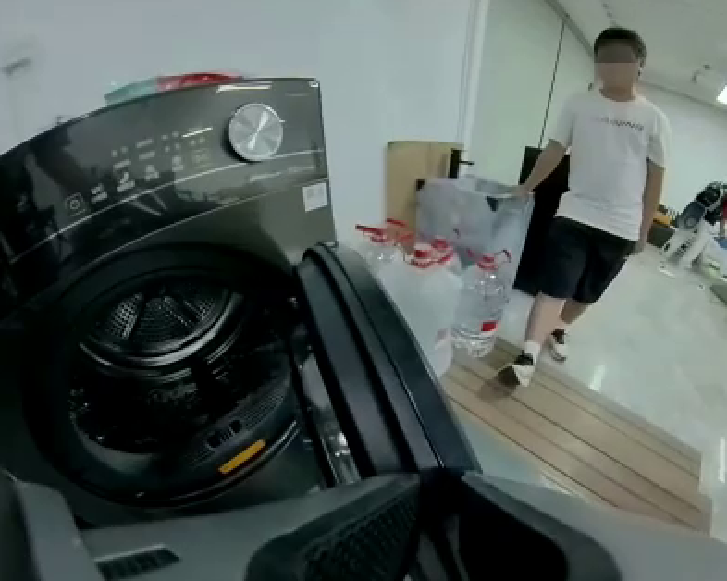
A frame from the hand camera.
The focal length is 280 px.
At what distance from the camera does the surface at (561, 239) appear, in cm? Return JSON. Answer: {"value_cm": 96.6}
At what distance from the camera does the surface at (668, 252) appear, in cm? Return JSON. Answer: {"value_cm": 246.7}
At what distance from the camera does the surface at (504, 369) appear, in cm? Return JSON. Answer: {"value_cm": 105.1}
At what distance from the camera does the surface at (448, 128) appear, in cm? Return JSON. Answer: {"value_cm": 147.6}
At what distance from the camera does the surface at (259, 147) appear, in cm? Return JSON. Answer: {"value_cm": 31.1}
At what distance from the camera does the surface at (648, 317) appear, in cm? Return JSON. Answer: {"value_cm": 148.9}
